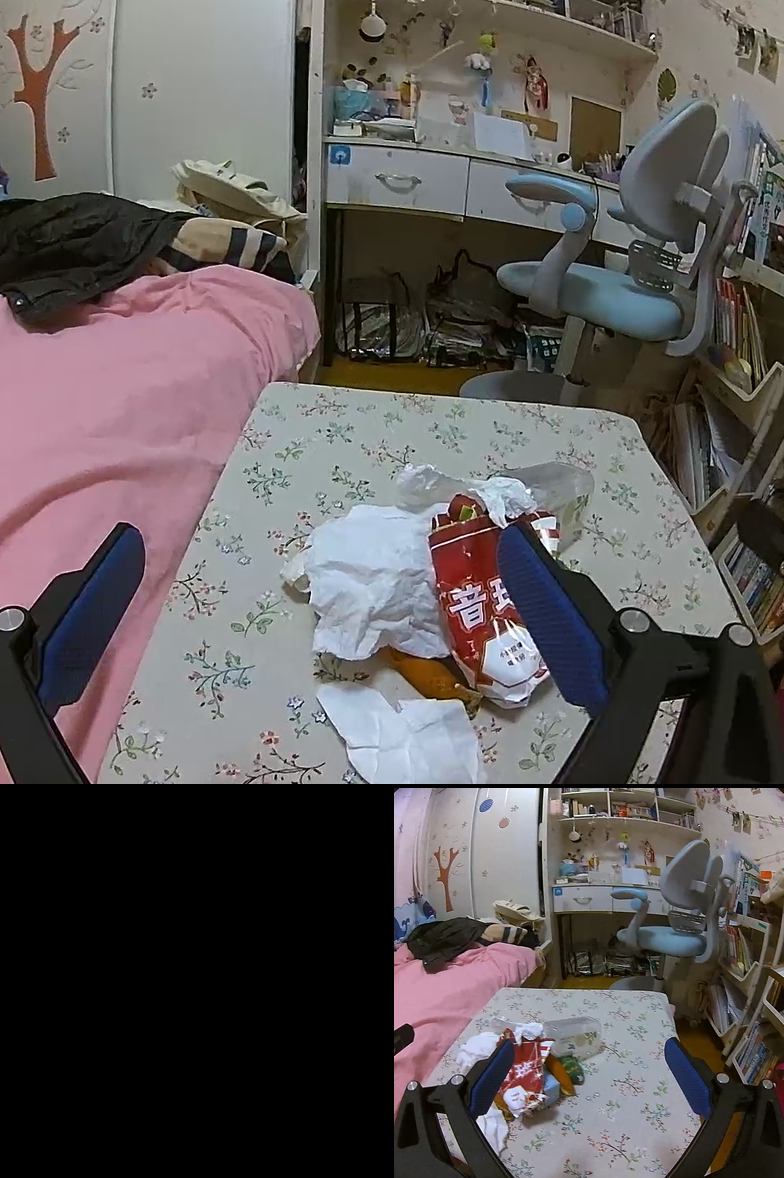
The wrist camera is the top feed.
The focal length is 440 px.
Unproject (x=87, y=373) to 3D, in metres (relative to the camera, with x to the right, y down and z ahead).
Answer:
(-0.336, -0.023, 0.406)

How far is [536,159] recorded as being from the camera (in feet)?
5.094

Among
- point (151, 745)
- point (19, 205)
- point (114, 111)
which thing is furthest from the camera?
point (114, 111)

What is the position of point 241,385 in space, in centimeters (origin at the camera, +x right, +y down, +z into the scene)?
(-18.3, -0.9, 51.9)

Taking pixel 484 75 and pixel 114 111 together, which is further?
pixel 484 75

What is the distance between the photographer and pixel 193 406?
17.21 inches

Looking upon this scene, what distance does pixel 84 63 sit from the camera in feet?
2.706

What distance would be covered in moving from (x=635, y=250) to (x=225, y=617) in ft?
2.677

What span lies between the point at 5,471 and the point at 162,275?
1.777 feet

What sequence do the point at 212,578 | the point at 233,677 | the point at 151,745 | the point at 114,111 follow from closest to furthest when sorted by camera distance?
the point at 151,745 < the point at 233,677 < the point at 212,578 < the point at 114,111

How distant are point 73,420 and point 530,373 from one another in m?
1.157

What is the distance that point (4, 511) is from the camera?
0.687 ft

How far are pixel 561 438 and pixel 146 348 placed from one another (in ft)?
1.728

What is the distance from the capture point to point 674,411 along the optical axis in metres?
0.975

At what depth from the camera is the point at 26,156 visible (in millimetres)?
926

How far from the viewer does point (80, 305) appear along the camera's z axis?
0.527 m

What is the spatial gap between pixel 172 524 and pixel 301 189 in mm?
1088

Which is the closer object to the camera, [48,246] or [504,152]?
[48,246]

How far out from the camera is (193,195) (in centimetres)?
98.7

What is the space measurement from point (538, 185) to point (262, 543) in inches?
27.35

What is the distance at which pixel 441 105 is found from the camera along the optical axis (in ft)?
4.852

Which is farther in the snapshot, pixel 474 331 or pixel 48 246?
pixel 474 331

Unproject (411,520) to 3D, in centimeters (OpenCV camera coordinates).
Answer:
(1.4, 8.3, 27.8)
